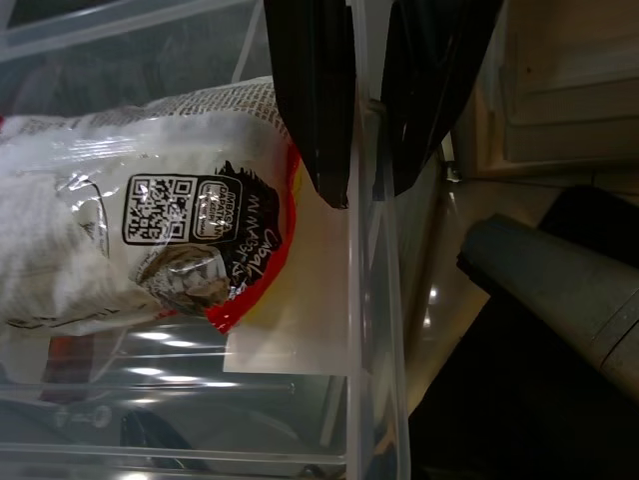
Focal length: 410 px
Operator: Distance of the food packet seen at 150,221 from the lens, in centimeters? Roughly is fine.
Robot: 9 centimeters
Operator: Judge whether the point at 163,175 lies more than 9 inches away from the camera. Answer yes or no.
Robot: No
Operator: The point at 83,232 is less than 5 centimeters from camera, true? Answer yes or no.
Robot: No
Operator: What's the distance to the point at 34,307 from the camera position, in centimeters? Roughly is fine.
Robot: 12 centimeters
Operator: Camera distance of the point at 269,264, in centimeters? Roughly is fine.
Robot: 9 centimeters
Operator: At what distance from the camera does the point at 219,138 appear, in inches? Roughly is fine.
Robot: 4 inches
